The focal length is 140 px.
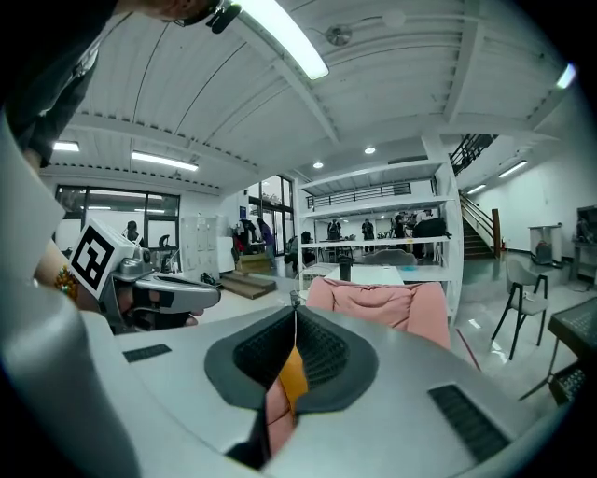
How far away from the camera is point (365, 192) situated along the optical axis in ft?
22.33

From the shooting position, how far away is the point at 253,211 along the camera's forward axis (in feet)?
19.05

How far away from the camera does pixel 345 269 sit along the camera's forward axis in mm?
898

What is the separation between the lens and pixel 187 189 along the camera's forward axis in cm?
350.5

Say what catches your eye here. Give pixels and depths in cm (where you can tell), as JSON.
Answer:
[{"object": "pink backrest", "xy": [382, 301], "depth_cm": 55.0}, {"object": "orange cushion", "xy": [292, 372]}]

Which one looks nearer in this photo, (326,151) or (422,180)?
(422,180)

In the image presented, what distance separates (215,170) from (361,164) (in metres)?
6.49

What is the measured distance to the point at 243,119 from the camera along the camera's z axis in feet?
5.64

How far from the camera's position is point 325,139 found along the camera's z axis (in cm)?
233.3

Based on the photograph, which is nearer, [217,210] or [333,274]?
[333,274]

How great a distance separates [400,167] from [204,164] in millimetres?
3784

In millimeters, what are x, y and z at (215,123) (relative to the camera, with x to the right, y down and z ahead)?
(-1267, -1768, 1658)

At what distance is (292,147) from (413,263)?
3.01 m

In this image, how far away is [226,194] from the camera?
4.26 m

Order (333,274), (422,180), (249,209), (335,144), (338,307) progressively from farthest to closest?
(249,209)
(335,144)
(422,180)
(333,274)
(338,307)

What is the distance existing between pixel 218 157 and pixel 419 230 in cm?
346.8

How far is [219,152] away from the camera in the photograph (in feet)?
7.78

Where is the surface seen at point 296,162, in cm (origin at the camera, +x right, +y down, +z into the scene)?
(-0.9, -156.7, 276.8)
